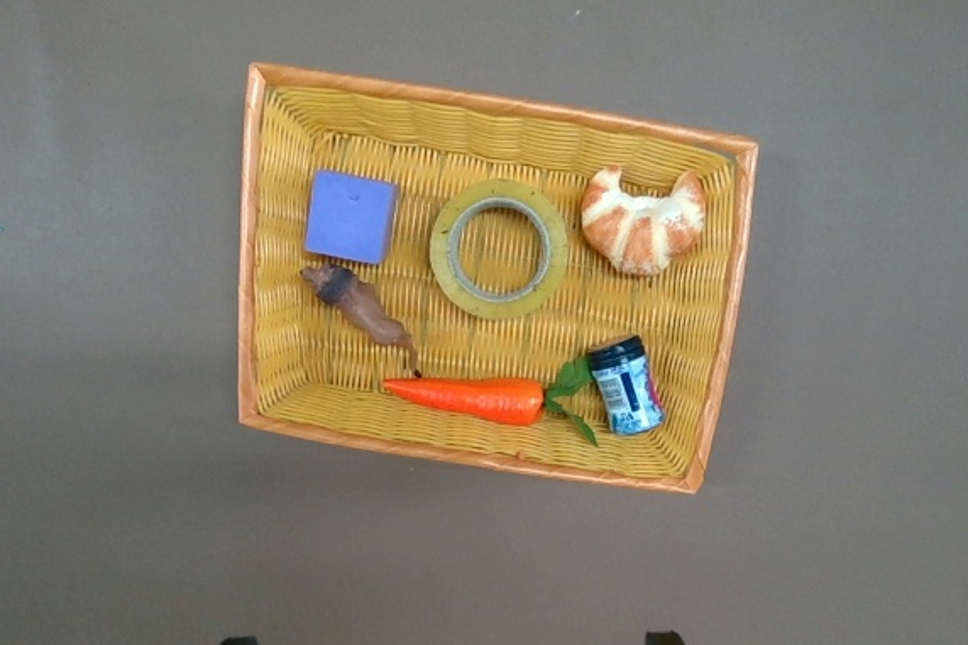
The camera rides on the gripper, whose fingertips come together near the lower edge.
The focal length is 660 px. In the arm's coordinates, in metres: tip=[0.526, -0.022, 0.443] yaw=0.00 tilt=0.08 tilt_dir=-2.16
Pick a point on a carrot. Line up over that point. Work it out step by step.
Carrot: pixel (469, 398)
Where the gripper would land: (502, 386)
Gap right in the picture ≈ -0.029 m
Gap up in the picture ≈ -0.011 m
Picture right, in the arm's axes = (cos(yaw), sin(yaw)) = (cos(0.00), sin(0.00)) = (1.000, 0.000)
Picture up, in the arm's axes = (-sin(yaw), cos(yaw)) = (0.000, 1.000)
Move = gap right × picture right + gap up × picture up = -0.029 × (1.000, 0.000) + (-0.011) × (0.000, 1.000) = (-0.029, -0.011) m
Goal = tip + move = (0.526, -0.022) + (-0.029, -0.011) = (0.497, -0.033) m
Distance to move = √((-0.029)² + (-0.011)²) = 0.031 m
Lined up before the move (within 0.02 m)? 0.031 ≥ 0.02, so no
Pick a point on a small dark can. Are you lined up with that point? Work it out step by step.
Small dark can: pixel (628, 383)
Where the gripper would land: (502, 386)
Gap right in the picture ≈ 0.106 m
Gap up in the picture ≈ 0.005 m
Picture right, in the arm's axes = (cos(yaw), sin(yaw)) = (cos(0.00), sin(0.00)) = (1.000, 0.000)
Picture up, in the arm's axes = (-sin(yaw), cos(yaw)) = (0.000, 1.000)
Move = gap right × picture right + gap up × picture up = 0.106 × (1.000, 0.000) + 0.005 × (0.000, 1.000) = (0.106, 0.005) m
Goal = tip + move = (0.526, -0.022) + (0.106, 0.005) = (0.632, -0.017) m
Distance to move = √(0.106² + 0.005²) = 0.106 m
Lined up (within 0.02 m)? 0.106 ≥ 0.02, so no
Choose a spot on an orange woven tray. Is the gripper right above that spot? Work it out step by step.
Orange woven tray: pixel (495, 441)
Where the gripper would land: (502, 386)
Gap right in the picture ≈ -0.006 m
Gap up in the picture ≈ -0.045 m
Picture right, in the arm's axes = (cos(yaw), sin(yaw)) = (cos(0.00), sin(0.00)) = (1.000, 0.000)
Picture up, in the arm's axes = (-sin(yaw), cos(yaw)) = (0.000, 1.000)
Move = gap right × picture right + gap up × picture up = -0.006 × (1.000, 0.000) + (-0.045) × (0.000, 1.000) = (-0.006, -0.045) m
Goal = tip + move = (0.526, -0.022) + (-0.006, -0.045) = (0.520, -0.067) m
Distance to move = √((-0.006)² + (-0.045)²) = 0.045 m
Lined up (within 0.02 m)? 0.045 ≥ 0.02, so no
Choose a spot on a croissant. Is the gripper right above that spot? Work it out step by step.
Croissant: pixel (642, 219)
Where the gripper would land: (502, 386)
Gap right in the picture ≈ 0.113 m
Gap up in the picture ≈ 0.138 m
Picture right, in the arm's axes = (cos(yaw), sin(yaw)) = (cos(0.00), sin(0.00)) = (1.000, 0.000)
Picture up, in the arm's axes = (-sin(yaw), cos(yaw)) = (0.000, 1.000)
Move = gap right × picture right + gap up × picture up = 0.113 × (1.000, 0.000) + 0.138 × (0.000, 1.000) = (0.113, 0.138) m
Goal = tip + move = (0.526, -0.022) + (0.113, 0.138) = (0.639, 0.116) m
Distance to move = √(0.113² + 0.138²) = 0.178 m
Lined up (within 0.02 m)? 0.178 ≥ 0.02, so no
